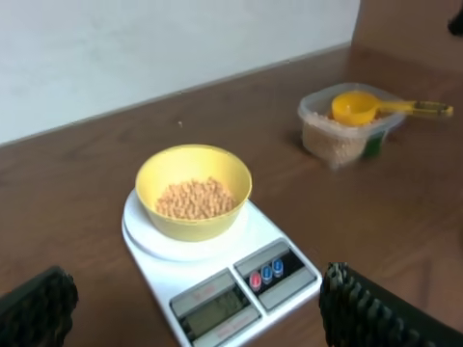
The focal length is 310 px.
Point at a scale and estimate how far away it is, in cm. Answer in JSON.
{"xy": [230, 280], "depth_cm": 30.4}
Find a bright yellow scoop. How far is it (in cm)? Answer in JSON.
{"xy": [356, 105], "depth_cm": 49.8}
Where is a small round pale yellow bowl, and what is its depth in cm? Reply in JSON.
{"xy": [187, 162], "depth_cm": 37.5}
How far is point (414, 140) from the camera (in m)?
0.537
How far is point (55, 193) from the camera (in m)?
0.431
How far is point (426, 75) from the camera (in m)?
0.760
